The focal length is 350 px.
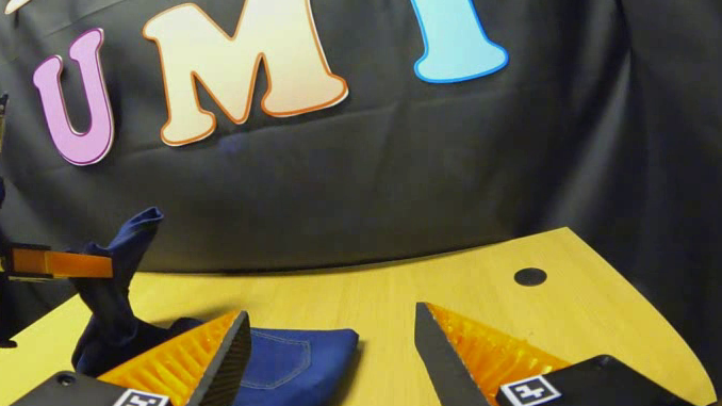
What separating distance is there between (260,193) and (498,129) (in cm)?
43.5

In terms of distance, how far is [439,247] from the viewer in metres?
0.63

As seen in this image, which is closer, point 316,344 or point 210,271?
point 316,344

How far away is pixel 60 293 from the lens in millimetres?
740

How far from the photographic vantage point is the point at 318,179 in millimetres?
576

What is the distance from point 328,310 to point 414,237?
21.7 centimetres

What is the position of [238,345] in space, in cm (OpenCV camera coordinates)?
(-4.9, 7.0, 12.5)

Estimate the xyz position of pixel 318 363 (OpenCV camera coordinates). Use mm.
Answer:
(-44, 220, 363)

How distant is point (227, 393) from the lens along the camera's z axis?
0.10 metres

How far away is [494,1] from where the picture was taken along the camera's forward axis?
45.1 centimetres

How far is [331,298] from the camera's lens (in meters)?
0.56

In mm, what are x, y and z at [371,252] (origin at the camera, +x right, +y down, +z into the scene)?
(20, 106, 638)

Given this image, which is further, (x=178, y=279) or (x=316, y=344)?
(x=178, y=279)

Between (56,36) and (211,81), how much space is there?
0.51m

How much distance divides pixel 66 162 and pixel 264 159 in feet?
1.68

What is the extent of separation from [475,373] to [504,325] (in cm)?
36.5

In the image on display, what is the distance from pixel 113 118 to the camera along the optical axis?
20.60 inches

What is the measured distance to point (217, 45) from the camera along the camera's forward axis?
1.640 ft

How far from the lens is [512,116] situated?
51.6 cm

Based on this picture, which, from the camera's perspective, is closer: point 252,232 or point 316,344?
point 316,344

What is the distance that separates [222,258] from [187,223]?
0.11 m
